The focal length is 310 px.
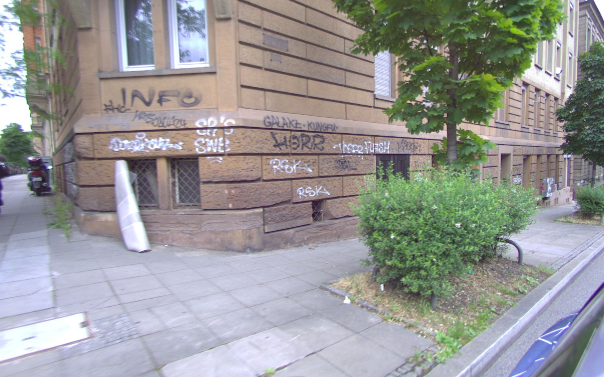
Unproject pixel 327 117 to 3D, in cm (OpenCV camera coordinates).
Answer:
(62, -137, 652)

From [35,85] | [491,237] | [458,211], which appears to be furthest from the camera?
[491,237]

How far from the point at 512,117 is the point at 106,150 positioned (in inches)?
620

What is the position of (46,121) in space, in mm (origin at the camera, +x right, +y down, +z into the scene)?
(-5390, -1307, 6696)

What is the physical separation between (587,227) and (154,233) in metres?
12.2

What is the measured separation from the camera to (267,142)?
5.46m

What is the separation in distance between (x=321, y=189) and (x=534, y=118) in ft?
52.0

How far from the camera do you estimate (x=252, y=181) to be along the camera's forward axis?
531cm

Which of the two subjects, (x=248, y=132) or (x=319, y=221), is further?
(x=319, y=221)

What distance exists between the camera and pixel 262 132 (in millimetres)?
5392

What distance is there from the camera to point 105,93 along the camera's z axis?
544 cm

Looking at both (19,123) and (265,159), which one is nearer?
(265,159)

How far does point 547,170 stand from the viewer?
17760 millimetres

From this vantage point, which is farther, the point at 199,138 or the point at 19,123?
the point at 19,123

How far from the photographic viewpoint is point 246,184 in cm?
522

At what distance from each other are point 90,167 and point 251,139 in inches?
114

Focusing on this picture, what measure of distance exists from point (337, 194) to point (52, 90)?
20.7 ft

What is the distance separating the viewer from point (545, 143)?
17.0m

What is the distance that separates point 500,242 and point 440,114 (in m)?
4.50

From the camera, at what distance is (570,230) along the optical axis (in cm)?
882

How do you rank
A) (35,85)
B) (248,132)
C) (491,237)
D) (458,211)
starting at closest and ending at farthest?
1. (458,211)
2. (248,132)
3. (35,85)
4. (491,237)

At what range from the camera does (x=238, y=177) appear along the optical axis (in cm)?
519

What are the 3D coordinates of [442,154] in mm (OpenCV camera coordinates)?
(2061, -425, 4465)
